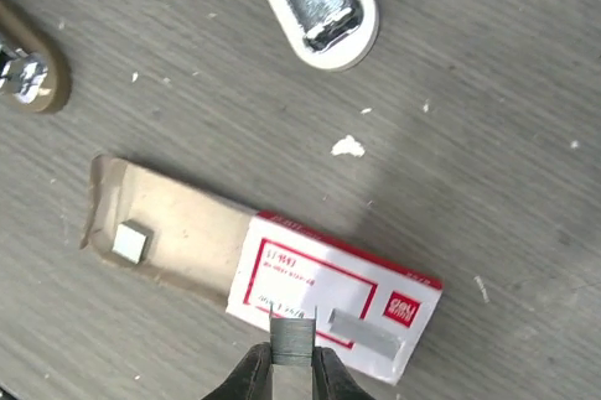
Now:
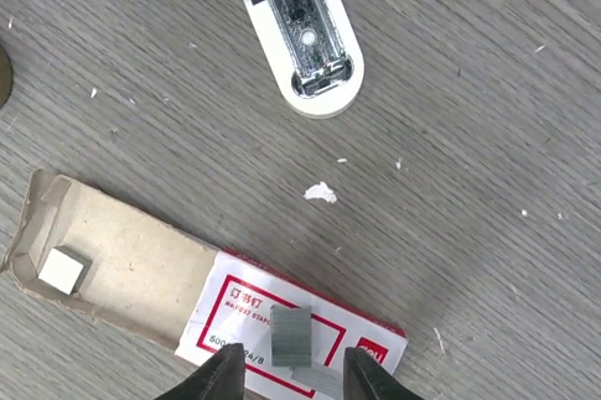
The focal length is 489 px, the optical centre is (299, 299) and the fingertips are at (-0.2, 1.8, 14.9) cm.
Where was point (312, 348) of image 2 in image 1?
[347, 303]
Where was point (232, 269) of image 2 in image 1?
[266, 232]
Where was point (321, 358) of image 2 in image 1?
[356, 312]
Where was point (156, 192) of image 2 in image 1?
[198, 163]
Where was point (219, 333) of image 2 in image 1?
[262, 292]
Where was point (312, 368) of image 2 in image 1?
[349, 321]
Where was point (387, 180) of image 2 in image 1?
[415, 126]
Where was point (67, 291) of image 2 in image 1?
[136, 260]
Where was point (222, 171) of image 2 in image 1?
[252, 136]
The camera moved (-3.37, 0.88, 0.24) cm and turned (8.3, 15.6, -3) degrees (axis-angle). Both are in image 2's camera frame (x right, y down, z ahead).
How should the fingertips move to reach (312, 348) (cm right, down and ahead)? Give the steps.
Same point in image 1: (347, 303)
Lens distortion: small
Corrected for the turn = (347, 303) rotated by (-8.3, -15.6, 3) degrees = (210, 374)
Disparity in x = 210 − 312 = -102 px
Pixels from centre = 210 − 299 = -89 px
Depth = (focal length × move right − pixels from centre × move ahead) / disparity = (489 × (-3.37) − (-89) × 0.24) / (-102) = (-1647.93 − (-21.36)) / (-102) = -1626.57 / (-102) = 15.9 cm
Right of the camera = (x − centre x) × depth / focal length = (312 − 299) × 15.9 / 489 = 0.4 cm
Down from the camera = (y − centre y) × depth / focal length = (348 − 299) × 15.9 / 489 = 1.6 cm
From the fingertips = (right, down, depth) − fingertips = (0.4, 1.6, 15.9) − (-0.2, 1.8, 14.9) = (0.6, -0.2, 1.0) cm
Would closing now pinch that exact spot? maybe
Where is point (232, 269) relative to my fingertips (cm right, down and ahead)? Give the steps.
Same point in image 1: (266, 232)
Lens distortion: small
Corrected for the turn = (266, 232) rotated by (-8.3, -15.6, 3) degrees = (129, 297)
Disparity in x = 129 − 232 = -103 px
Pixels from centre = 129 − 299 = -170 px
Depth = (focal length × move right − pixels from centre × move ahead) / disparity = (489 × (-3.37) − (-170) × 0.24) / (-103) = (-1647.93 − (-40.8)) / (-103) = -1607.13 / (-103) = 15.6 cm
Right of the camera = (x − centre x) × depth / focal length = (232 − 299) × 15.6 / 489 = -2.1 cm
Down from the camera = (y − centre y) × depth / focal length = (269 − 299) × 15.6 / 489 = -1.0 cm
From the fingertips = (right, down, depth) − fingertips = (-2.1, -1.0, 15.6) − (-0.2, 1.8, 14.9) = (-1.9, -2.8, 0.7) cm
Would closing now pinch that exact spot? no
